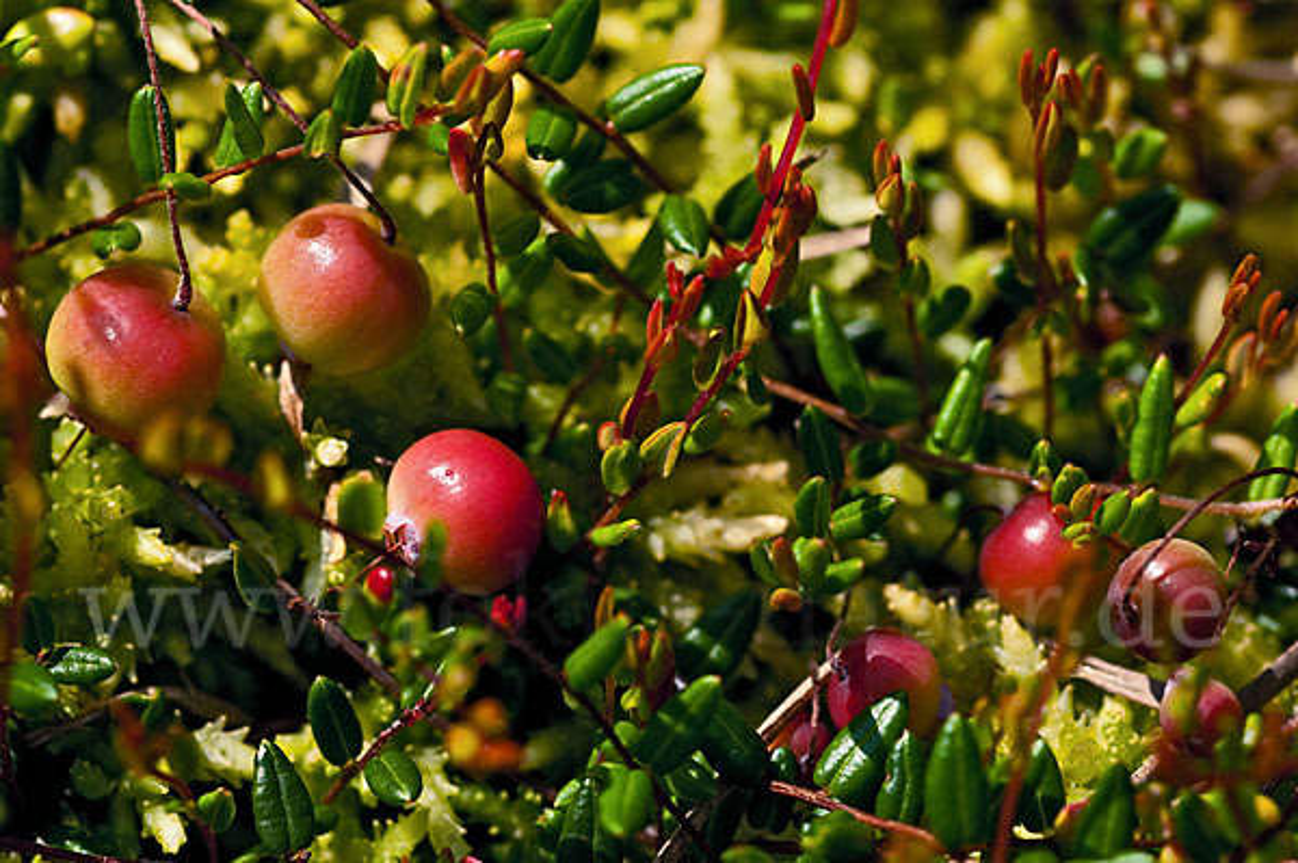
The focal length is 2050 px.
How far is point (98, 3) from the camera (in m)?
0.162
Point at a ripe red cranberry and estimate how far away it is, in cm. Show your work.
Location: (135, 349)
Edges: (48, 332), (221, 370)
Span in pixels = √((221 - 48)² + (370 - 332)²) = 177 px
Physical span ≈ 1.2 cm
Depth = focal length × physical span / span in pixels = 2050 × 1.2 / 177 = 13.9 cm
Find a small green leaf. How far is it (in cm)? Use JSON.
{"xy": [957, 786], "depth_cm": 12.0}
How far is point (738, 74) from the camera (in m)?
0.183
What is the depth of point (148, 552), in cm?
14.5
